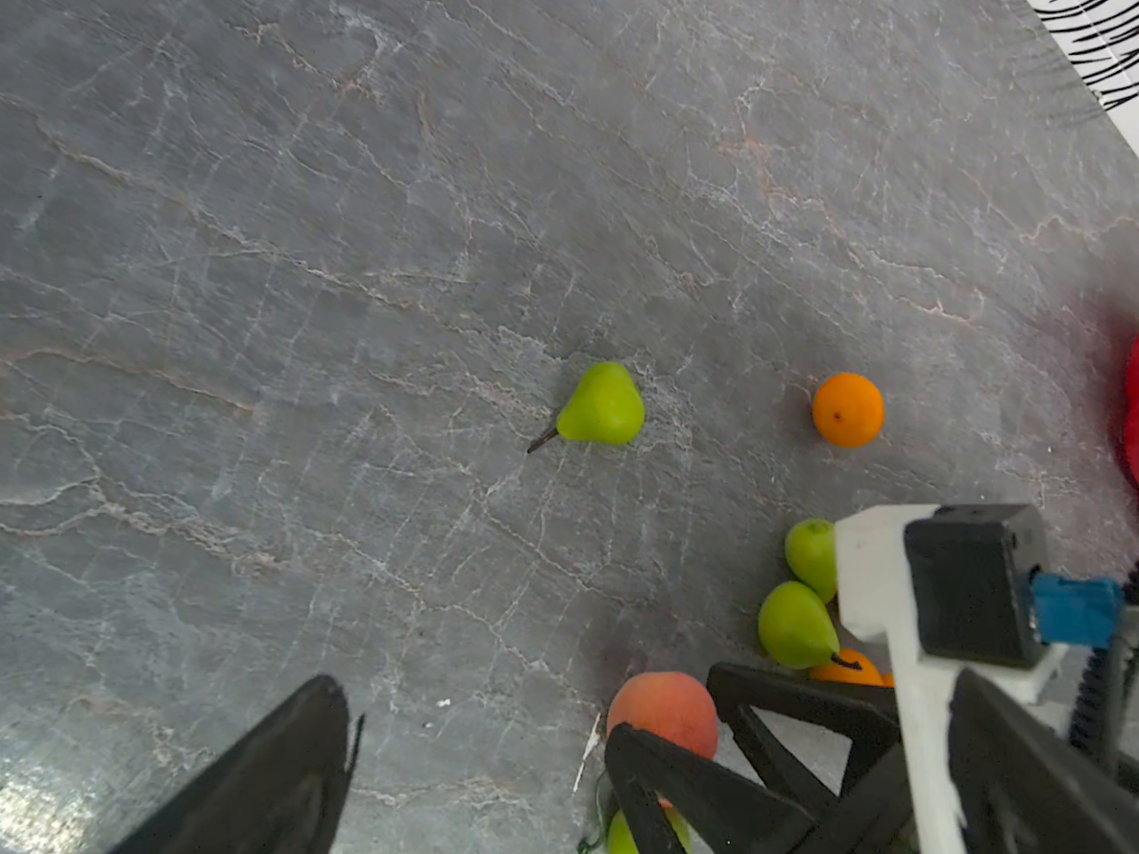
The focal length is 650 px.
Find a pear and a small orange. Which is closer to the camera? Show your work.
Pear: at (602, 416), depth ≈ 24.2 cm
Small orange: at (845, 408), depth ≈ 30.2 cm
Depths: 24.2 < 30.2
Closer: pear
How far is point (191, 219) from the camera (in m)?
0.212
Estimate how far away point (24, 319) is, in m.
0.188
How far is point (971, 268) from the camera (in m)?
0.404
